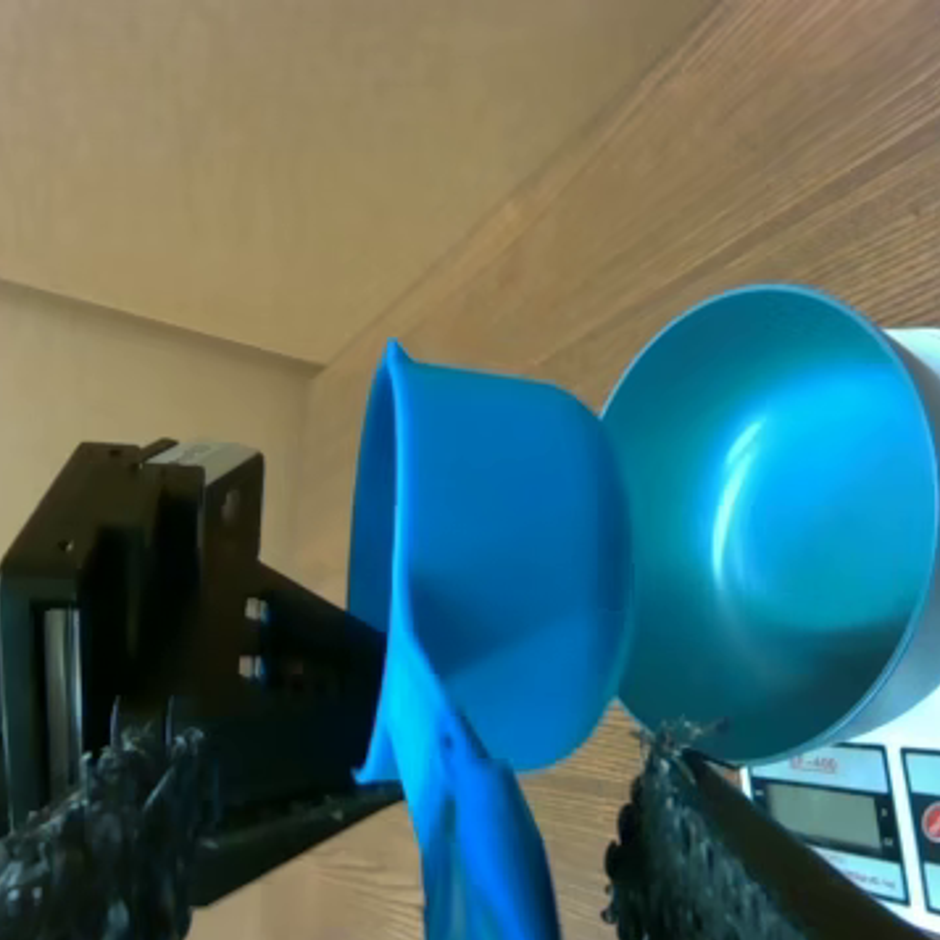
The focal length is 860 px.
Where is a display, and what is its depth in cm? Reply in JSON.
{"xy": [825, 814], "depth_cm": 33.3}
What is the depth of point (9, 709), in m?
0.144
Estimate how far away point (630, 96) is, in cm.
56.5
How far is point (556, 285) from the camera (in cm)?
60.8
